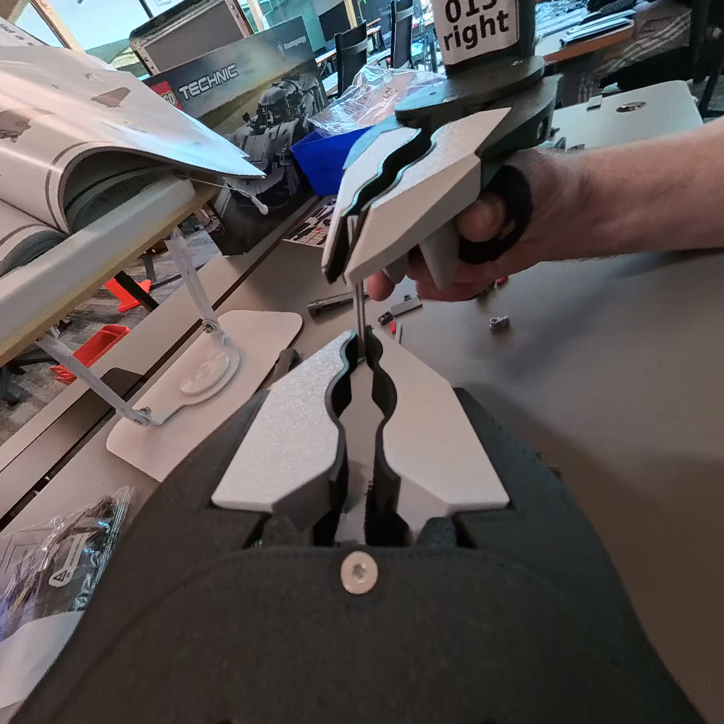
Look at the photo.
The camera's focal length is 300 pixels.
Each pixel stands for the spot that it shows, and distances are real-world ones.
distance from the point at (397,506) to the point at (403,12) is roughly 142 inches
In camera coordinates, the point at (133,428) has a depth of 13 inches.
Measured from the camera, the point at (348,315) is 14 inches away.
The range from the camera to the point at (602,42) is 43 inches.
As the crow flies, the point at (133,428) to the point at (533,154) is 17 inches.
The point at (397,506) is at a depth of 3 inches.
